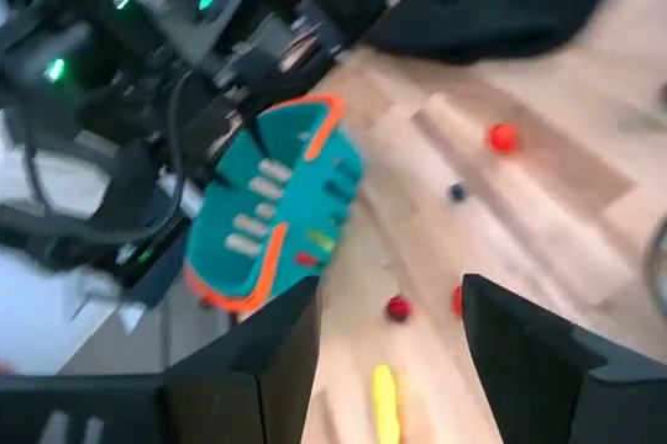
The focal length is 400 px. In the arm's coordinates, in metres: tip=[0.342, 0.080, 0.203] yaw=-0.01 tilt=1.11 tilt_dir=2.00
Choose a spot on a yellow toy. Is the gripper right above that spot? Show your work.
Yellow toy: at (384, 387)
Spot straight below the gripper: (598, 398)
Offset right in the picture: about -0.152 m
Offset up in the picture: about 0.023 m
Picture right, in the arm's axes = (cos(yaw), sin(yaw)) = (cos(-0.01), sin(-0.01)) = (1.000, -0.010)
Picture up, in the arm's axes = (-sin(yaw), cos(yaw)) = (0.010, 1.000)
Move = offset right * picture right + offset up * picture up = -0.152 * (1.000, -0.010) + 0.023 * (0.010, 1.000) = (-0.152, 0.025) m
New position = tip + move = (0.342, 0.080) + (-0.152, 0.025) = (0.190, 0.105) m
Length of the move = sqrt((-0.152)^2 + 0.025^2) = 0.154 m
Lined up (within 0.02 m)? 0.154 >= 0.02, so no
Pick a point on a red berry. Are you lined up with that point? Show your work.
Red berry: at (503, 135)
Spot straight below the gripper: (598, 398)
Offset right in the picture: about -0.007 m
Offset up in the picture: about 0.210 m
Picture right, in the arm's axes = (cos(yaw), sin(yaw)) = (cos(-0.01), sin(-0.01)) = (1.000, -0.010)
Picture up, in the arm's axes = (-sin(yaw), cos(yaw)) = (0.010, 1.000)
Move = offset right * picture right + offset up * picture up = -0.007 * (1.000, -0.010) + 0.210 * (0.010, 1.000) = (-0.005, 0.210) m
New position = tip + move = (0.342, 0.080) + (-0.005, 0.210) = (0.337, 0.290) m
Length of the move = sqrt((-0.005)^2 + 0.210^2) = 0.210 m
Lined up (within 0.02 m)? 0.210 >= 0.02, so no
